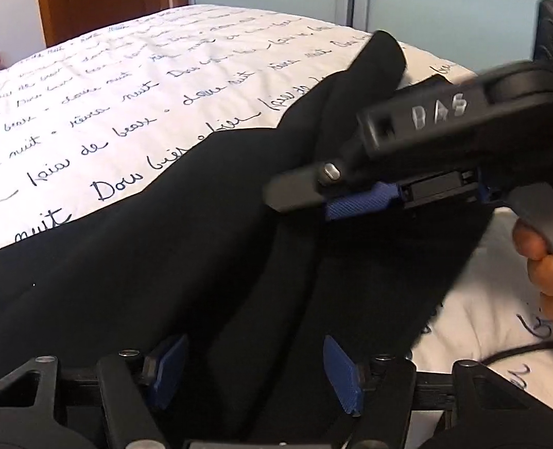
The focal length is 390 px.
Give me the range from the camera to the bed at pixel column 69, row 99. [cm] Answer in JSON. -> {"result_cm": 36.3}
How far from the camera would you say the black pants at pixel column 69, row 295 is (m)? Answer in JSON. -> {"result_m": 0.141}
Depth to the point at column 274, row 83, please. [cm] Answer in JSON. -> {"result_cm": 36.9}
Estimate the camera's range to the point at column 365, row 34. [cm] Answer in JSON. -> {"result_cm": 50.1}
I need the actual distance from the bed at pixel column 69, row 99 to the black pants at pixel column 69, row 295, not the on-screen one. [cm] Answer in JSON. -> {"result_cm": 31.1}
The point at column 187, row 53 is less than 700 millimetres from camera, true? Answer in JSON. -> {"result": true}
